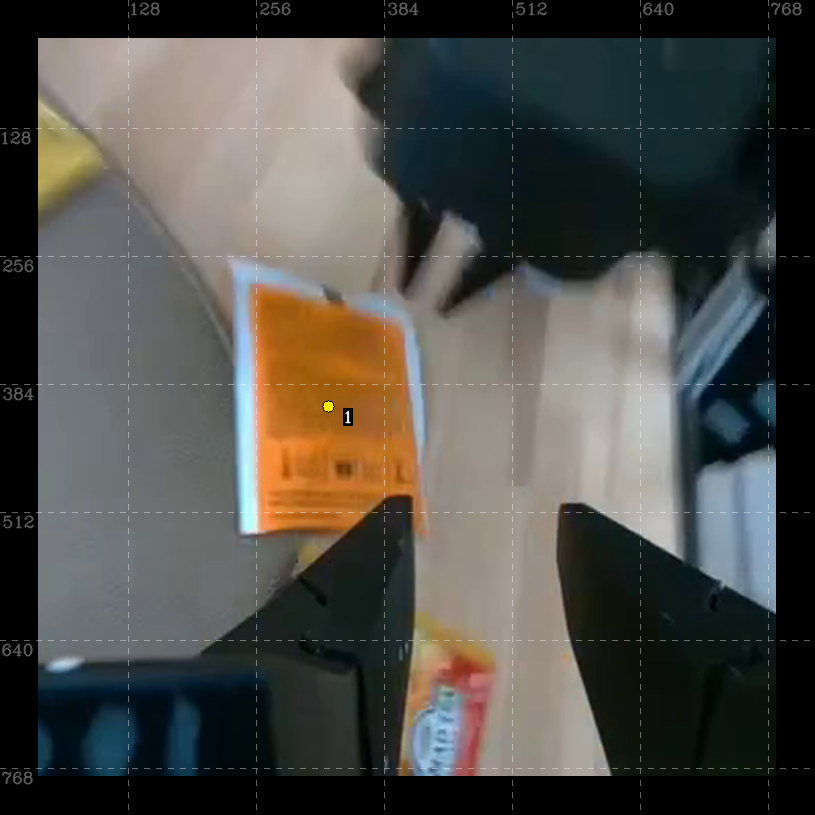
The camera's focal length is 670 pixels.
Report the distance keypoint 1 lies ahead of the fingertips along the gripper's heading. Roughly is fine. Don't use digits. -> Three inches.
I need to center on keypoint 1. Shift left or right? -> Left.
